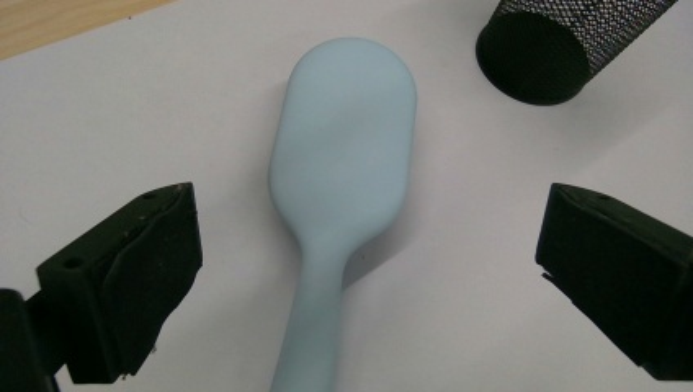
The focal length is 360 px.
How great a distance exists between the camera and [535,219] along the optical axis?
0.217m

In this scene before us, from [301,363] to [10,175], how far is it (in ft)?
0.650

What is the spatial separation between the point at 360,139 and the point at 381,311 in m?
0.092

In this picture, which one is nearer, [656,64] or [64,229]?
[64,229]

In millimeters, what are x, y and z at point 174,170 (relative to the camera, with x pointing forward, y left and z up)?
(211, 103, 15)

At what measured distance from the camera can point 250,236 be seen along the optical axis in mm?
200

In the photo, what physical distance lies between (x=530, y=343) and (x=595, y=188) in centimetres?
11.2

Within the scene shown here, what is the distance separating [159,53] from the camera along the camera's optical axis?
24.2cm

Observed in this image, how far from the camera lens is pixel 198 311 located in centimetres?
18.3

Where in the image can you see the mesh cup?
(558, 49)

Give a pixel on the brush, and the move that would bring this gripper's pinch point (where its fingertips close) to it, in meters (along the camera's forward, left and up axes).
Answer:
(344, 155), offset (0.067, 0.011, 0.022)

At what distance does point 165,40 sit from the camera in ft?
0.809

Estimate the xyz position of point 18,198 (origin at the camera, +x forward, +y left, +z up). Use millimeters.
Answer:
(197, 184, -1)

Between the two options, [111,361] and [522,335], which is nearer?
[111,361]

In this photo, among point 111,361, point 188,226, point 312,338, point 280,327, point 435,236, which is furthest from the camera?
point 435,236

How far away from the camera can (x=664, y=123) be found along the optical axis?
25.3 cm

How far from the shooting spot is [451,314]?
193 millimetres

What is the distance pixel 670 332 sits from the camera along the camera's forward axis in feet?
0.200

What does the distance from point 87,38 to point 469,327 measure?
30.9 centimetres
